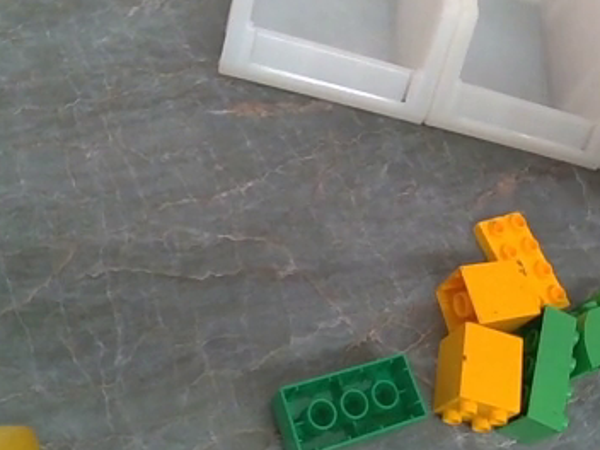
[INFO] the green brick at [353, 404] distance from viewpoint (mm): 308
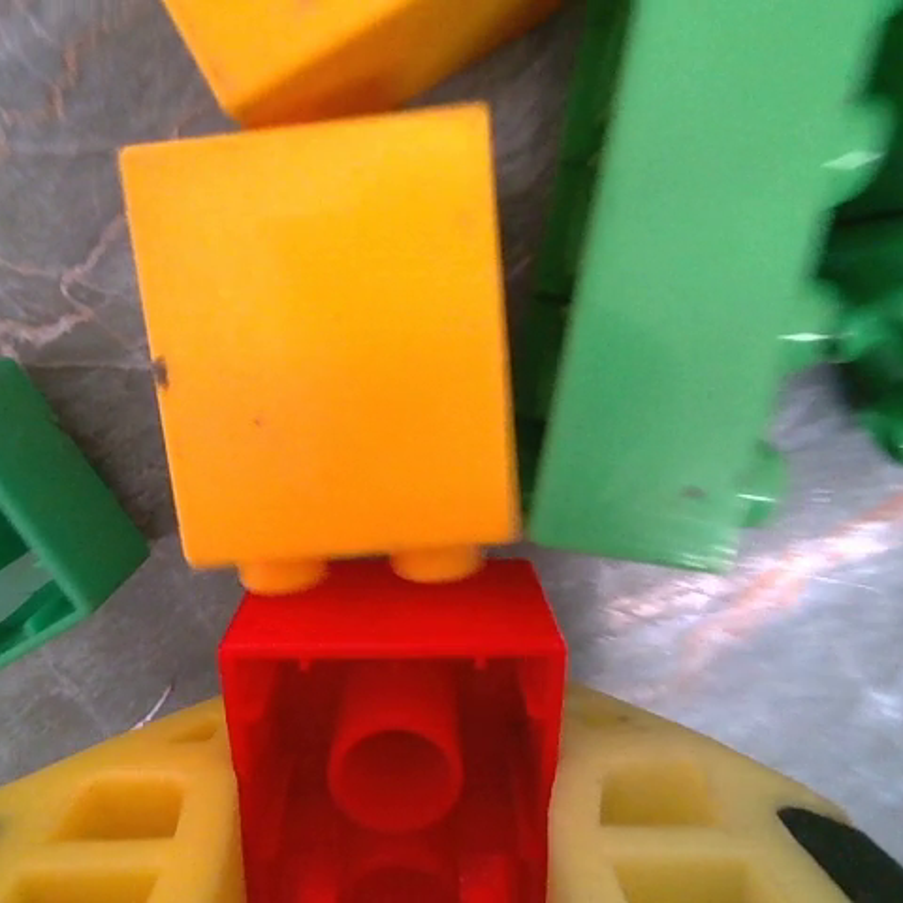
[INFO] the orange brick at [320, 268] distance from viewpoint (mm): 64
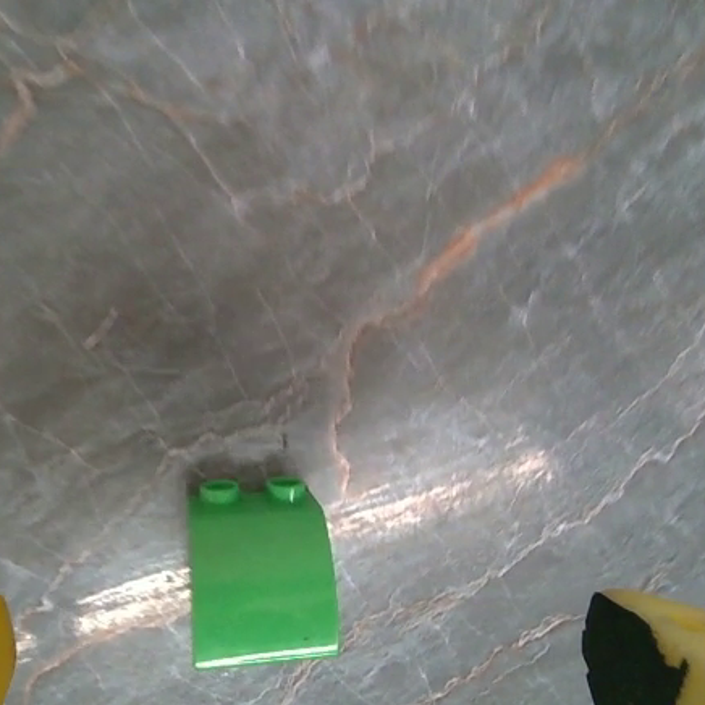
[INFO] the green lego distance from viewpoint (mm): 136
